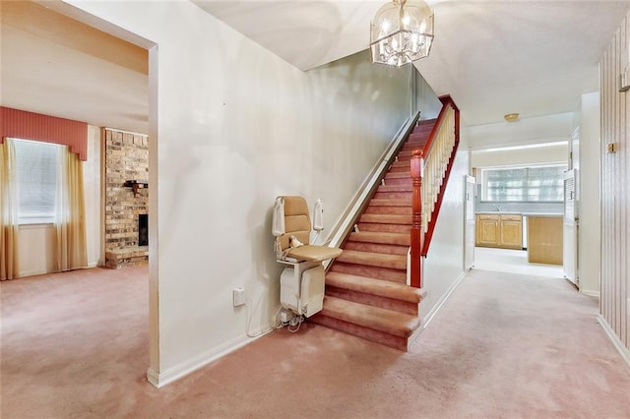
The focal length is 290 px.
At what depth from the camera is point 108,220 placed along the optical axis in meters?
5.37

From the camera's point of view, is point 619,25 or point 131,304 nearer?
point 619,25

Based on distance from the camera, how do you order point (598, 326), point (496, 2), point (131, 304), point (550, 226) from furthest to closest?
point (550, 226), point (131, 304), point (598, 326), point (496, 2)

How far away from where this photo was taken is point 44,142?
4.66 metres

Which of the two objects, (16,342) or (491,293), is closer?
(16,342)

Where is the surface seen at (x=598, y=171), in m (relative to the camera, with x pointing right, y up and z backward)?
(3.65, 0.49, -3.74)

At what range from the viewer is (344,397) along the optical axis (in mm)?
1732

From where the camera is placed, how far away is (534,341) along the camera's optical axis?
8.03 feet

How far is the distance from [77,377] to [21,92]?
3.84 metres

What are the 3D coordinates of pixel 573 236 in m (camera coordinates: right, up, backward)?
(3.75, -0.39, -4.21)

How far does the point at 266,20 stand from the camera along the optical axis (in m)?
2.18

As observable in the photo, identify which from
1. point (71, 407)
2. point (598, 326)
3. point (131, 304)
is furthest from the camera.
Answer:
point (131, 304)

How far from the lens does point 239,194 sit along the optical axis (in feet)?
7.76

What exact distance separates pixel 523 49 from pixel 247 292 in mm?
3289

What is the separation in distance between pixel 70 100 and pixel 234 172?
3.45m

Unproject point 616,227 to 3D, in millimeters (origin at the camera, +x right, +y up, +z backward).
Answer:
(2440, -147, -2344)

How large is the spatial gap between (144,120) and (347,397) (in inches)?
206

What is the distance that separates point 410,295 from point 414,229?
0.59 metres

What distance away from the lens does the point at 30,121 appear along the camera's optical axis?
14.6ft

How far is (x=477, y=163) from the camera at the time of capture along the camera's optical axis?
7945mm

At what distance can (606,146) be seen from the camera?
2.59 meters

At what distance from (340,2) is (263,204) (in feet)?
5.32

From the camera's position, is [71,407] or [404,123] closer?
[71,407]
